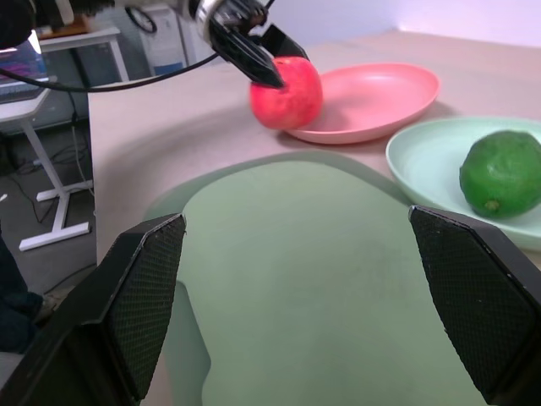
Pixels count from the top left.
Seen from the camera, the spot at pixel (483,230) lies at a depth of 7.3 centimetres.
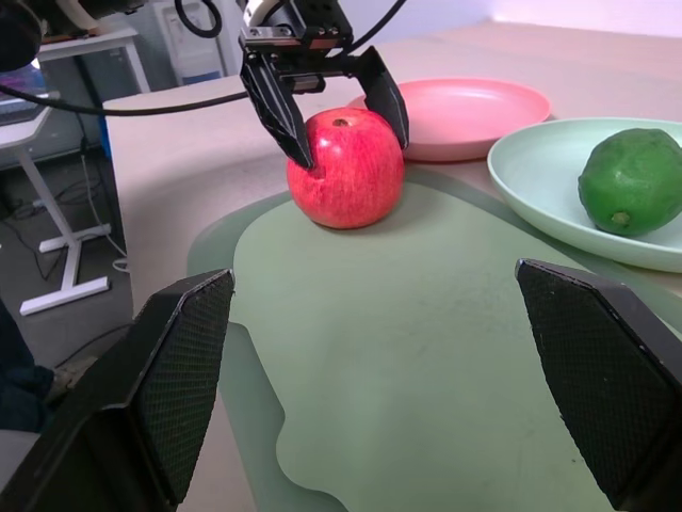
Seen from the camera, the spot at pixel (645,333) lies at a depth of 6.4 centimetres.
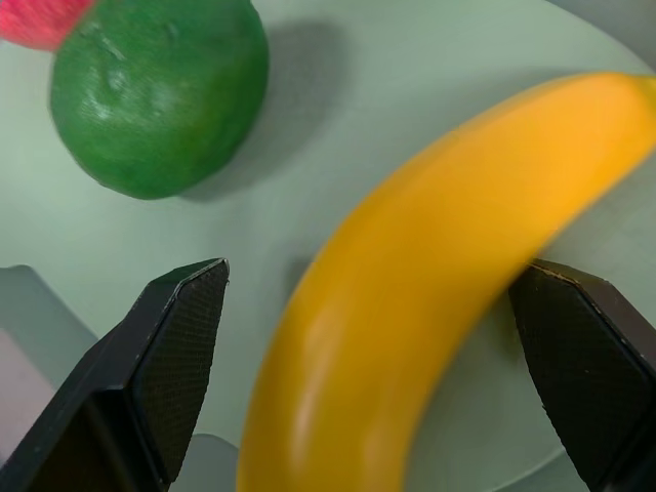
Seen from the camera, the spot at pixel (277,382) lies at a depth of 8.0 centimetres.
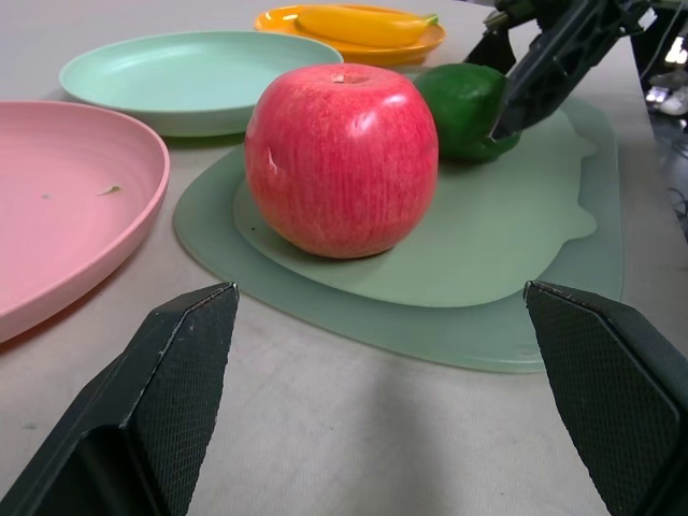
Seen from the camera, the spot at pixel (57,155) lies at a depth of 23.0 centimetres.
